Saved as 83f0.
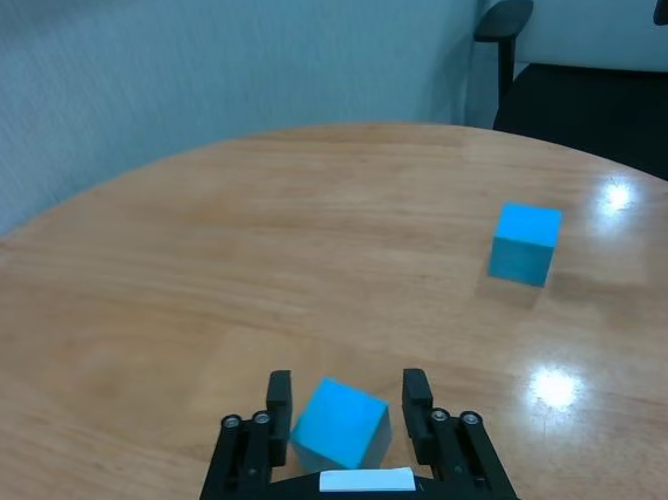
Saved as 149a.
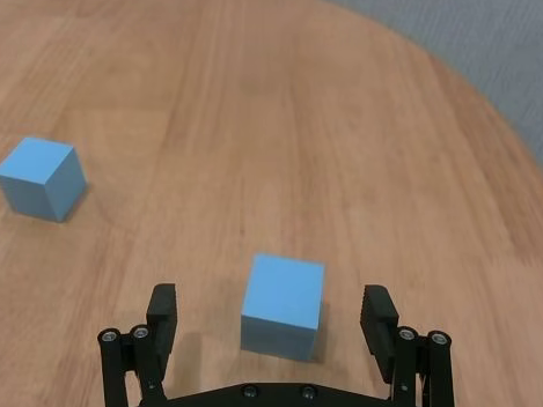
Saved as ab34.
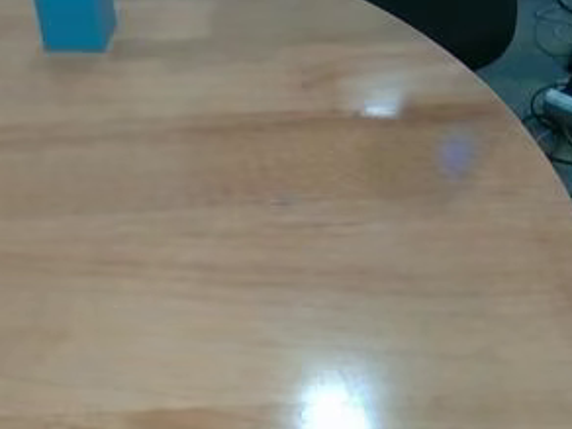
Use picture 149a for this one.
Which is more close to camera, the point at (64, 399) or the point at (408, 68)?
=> The point at (64, 399).
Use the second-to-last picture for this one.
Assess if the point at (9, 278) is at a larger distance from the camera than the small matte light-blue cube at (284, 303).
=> Yes.
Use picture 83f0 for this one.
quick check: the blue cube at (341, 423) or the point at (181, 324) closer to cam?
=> The blue cube at (341, 423).
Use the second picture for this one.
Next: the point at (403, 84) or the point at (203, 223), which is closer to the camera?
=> The point at (203, 223).
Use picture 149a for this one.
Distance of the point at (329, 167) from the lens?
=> 27.9 centimetres.
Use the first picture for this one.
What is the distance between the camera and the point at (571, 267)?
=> 26.0 centimetres.
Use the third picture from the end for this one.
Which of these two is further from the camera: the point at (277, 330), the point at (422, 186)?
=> The point at (422, 186).
